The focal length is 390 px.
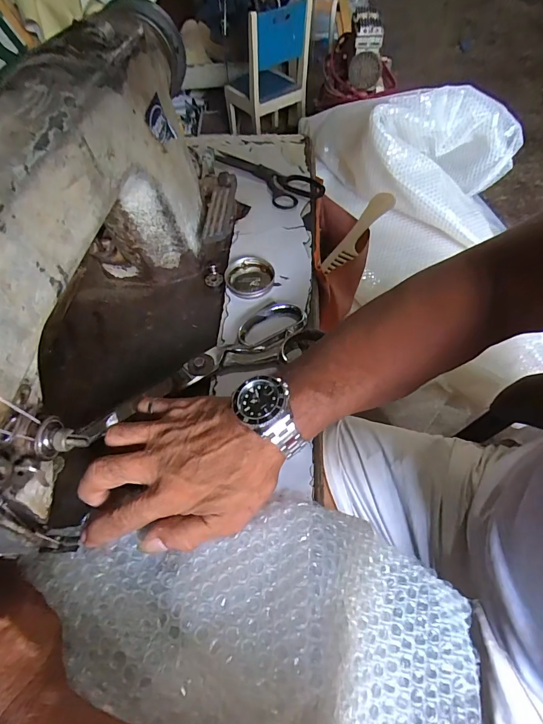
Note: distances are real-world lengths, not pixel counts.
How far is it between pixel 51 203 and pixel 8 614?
9.33 inches

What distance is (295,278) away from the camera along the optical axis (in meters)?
0.436

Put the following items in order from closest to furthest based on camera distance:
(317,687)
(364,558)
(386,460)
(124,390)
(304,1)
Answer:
(317,687) → (364,558) → (124,390) → (386,460) → (304,1)

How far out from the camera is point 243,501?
0.882ft

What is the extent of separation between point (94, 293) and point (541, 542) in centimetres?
50.3

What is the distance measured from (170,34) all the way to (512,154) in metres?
0.902

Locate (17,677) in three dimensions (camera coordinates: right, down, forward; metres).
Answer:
(-0.135, 0.167, 0.203)

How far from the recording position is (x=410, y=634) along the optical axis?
0.974ft

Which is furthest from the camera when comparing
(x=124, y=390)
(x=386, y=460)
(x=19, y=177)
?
(x=386, y=460)

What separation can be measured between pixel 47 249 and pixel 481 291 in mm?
294

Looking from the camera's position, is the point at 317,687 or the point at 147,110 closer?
the point at 317,687

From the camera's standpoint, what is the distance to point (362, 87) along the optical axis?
4.939 feet

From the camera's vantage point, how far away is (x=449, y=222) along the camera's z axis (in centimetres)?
92.2

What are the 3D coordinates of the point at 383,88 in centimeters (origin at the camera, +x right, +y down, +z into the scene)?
(44.7, -108.7, 153.5)

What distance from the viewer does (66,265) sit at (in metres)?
0.224

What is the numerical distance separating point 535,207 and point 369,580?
1783 mm

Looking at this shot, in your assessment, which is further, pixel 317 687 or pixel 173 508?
pixel 173 508

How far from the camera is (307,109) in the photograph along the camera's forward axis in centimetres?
178.2

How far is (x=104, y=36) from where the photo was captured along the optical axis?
28.2cm

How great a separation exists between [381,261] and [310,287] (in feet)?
2.030

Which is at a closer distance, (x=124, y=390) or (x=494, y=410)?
(x=124, y=390)

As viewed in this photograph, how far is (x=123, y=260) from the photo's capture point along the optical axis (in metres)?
0.428

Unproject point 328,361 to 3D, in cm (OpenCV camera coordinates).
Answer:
(4.4, -0.1, 29.3)
